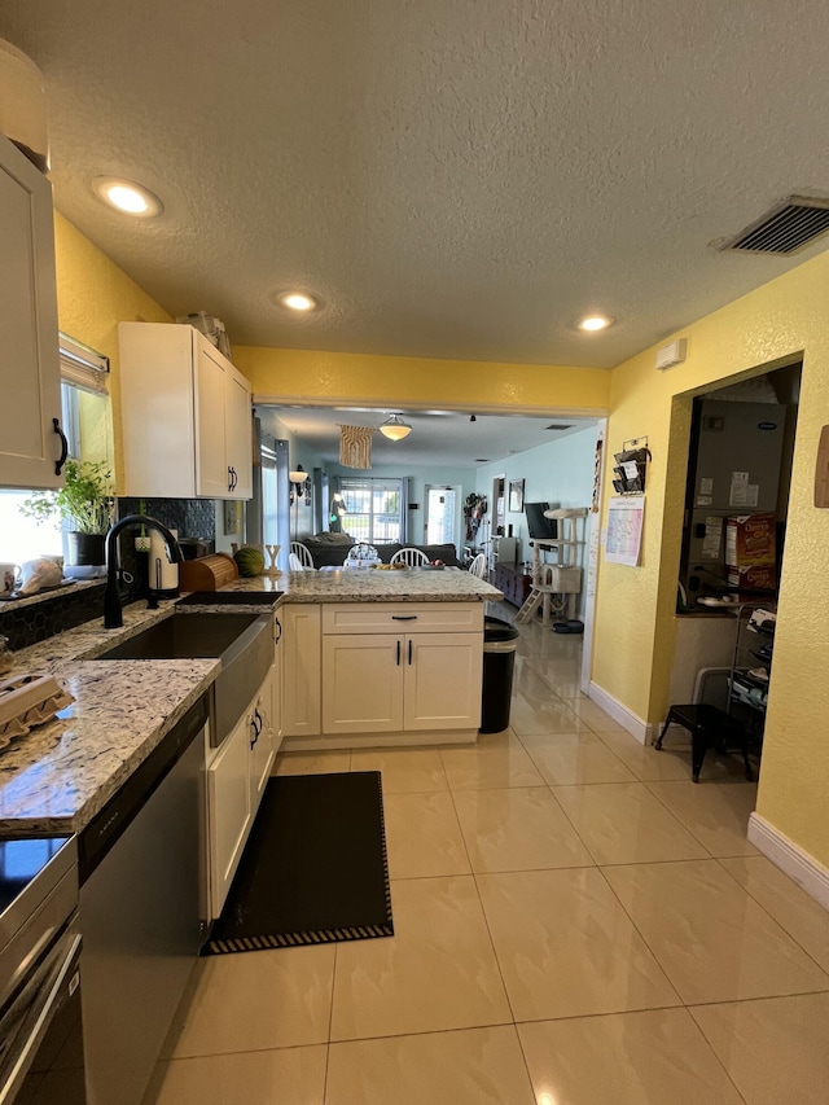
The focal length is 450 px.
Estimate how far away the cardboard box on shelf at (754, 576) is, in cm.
276.6
